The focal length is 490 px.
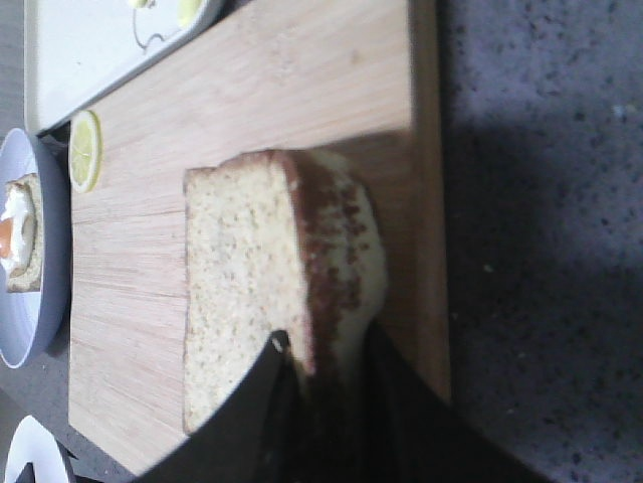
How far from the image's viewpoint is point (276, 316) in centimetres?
10.8

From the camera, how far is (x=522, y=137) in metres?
0.145

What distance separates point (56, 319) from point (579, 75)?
0.430m

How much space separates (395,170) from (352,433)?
8.8cm

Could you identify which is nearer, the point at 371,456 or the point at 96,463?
the point at 371,456

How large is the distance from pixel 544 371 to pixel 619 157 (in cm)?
6.1

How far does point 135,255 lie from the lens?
0.983 ft

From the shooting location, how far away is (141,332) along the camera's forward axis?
29.0 cm

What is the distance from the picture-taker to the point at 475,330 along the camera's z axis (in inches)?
6.02

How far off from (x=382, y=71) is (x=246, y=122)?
0.252 ft

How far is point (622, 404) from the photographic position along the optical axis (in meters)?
0.125

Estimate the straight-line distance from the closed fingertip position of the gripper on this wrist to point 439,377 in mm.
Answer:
52

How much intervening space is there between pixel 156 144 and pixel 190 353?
15.8cm

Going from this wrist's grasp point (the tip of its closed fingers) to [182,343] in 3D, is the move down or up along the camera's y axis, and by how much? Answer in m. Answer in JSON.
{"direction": "down", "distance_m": 0.026}

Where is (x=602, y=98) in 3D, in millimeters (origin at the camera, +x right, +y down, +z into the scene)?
(74, -34, 130)

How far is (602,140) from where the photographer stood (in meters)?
0.130

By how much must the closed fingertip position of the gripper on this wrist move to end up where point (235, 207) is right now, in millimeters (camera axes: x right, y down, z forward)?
(-25, -38, 14)

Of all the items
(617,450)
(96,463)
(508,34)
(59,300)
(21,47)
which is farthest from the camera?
(21,47)

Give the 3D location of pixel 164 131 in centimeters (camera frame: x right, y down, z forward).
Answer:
(-8.5, -5.4, 27.4)

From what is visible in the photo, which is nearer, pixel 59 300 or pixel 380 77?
pixel 380 77

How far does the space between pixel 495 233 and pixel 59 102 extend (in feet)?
1.442

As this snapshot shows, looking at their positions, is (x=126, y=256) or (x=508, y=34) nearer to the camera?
(x=508, y=34)

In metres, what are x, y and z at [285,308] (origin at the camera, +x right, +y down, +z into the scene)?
(-0.007, 0.016, 0.103)

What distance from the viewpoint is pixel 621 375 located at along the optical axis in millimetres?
125

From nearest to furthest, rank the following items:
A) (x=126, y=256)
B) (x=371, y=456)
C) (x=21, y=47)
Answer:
(x=371, y=456)
(x=126, y=256)
(x=21, y=47)

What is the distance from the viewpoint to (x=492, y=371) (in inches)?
5.87

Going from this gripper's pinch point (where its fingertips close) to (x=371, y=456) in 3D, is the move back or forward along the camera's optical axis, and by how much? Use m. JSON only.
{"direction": "back", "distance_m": 0.021}
